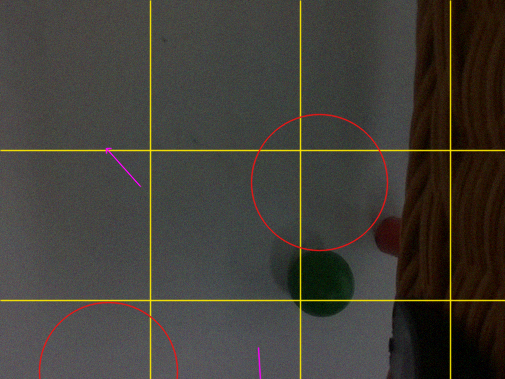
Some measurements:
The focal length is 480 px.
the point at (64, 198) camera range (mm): 263
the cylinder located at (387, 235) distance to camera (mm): 351
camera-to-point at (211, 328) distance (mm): 310
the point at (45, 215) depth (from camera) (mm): 260
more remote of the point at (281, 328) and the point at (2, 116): point at (281, 328)
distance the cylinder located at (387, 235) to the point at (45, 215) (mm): 227
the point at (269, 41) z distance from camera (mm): 304
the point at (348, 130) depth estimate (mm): 338
